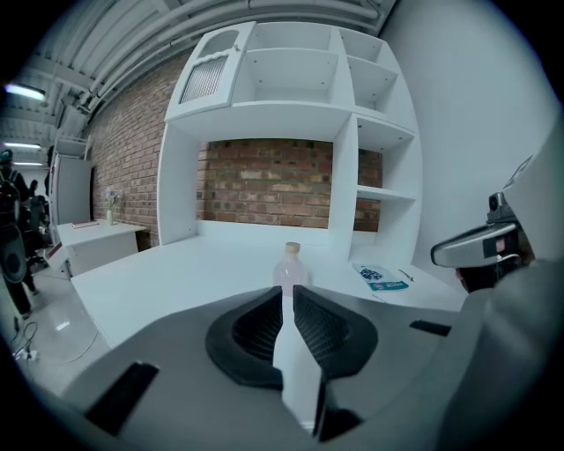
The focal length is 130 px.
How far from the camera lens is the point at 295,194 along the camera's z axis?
67.6 centimetres

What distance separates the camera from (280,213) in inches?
27.29

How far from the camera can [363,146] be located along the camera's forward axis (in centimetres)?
51.5

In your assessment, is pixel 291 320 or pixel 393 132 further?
pixel 393 132

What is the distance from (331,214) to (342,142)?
299mm

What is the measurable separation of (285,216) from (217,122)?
0.531 m

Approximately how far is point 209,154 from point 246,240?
21.46 inches

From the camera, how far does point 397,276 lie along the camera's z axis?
1.009 ft

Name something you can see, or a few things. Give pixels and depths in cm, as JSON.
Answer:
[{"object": "bottle", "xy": [291, 269], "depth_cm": 25.9}]

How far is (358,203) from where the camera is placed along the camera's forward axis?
26.19 inches

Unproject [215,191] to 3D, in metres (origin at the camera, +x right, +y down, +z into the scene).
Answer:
(-0.381, -0.185, 0.694)

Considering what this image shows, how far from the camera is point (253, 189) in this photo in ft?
2.238

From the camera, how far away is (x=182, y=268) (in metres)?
0.304

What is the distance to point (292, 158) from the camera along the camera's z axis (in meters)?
0.649

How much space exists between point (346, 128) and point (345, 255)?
44.4 cm

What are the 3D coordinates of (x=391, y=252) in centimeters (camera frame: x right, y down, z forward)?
(46.9, 12.2, 47.5)

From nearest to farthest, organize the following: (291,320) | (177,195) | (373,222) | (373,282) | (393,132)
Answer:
(291,320) < (373,282) < (393,132) < (177,195) < (373,222)

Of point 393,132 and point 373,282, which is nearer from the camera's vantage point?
point 373,282
